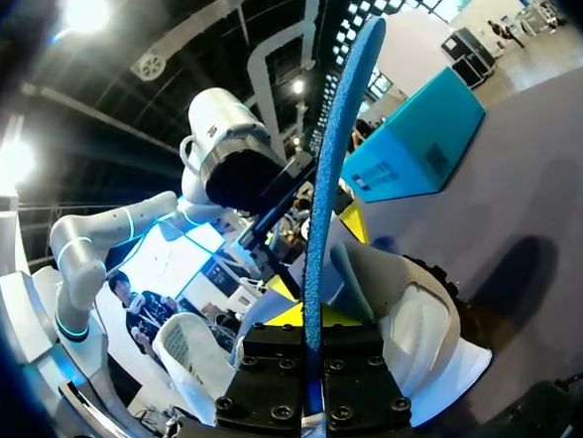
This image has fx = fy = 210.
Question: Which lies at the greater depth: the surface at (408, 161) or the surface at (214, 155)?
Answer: The surface at (408, 161)

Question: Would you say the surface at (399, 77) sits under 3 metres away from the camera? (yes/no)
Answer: No

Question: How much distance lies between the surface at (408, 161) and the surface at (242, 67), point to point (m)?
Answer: About 6.13 metres

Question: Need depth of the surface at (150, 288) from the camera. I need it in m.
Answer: About 1.57 metres

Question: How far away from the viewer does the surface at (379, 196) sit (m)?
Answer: About 0.50 metres

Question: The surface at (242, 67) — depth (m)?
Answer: About 4.55 metres

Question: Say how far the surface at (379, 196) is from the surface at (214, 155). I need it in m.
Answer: About 0.44 metres

